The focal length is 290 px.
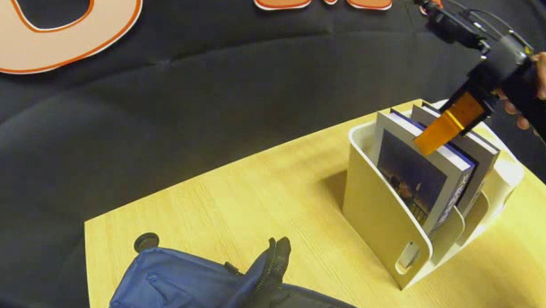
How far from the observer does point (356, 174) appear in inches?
19.13

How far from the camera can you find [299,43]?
0.549 metres

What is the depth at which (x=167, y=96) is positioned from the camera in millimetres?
498

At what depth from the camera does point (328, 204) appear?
588 mm

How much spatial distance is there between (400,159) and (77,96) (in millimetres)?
533

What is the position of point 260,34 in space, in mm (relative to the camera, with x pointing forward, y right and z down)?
(497, -8, -253)

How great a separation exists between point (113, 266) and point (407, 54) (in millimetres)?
952

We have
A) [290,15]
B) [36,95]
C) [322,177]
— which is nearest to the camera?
[36,95]

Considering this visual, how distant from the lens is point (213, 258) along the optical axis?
48.9 cm

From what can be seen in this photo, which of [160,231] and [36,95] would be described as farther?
[160,231]

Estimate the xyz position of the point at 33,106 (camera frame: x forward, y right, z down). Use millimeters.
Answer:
(361, -389, -120)

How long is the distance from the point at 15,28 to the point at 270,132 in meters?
0.584

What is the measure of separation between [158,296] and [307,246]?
11.33 inches

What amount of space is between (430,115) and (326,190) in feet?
0.973

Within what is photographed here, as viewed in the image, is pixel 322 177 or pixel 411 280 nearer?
pixel 411 280

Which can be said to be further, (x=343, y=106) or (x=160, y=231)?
(x=343, y=106)

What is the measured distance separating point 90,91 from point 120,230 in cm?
35.9

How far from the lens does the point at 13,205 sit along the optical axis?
39.3 centimetres

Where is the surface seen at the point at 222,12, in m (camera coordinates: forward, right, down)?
(0.430, -0.063, -0.276)

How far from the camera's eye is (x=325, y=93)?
0.694m

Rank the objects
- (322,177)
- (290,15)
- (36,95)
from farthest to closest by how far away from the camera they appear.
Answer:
(322,177) > (290,15) > (36,95)

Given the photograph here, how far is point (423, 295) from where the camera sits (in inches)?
15.53

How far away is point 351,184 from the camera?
0.511 m
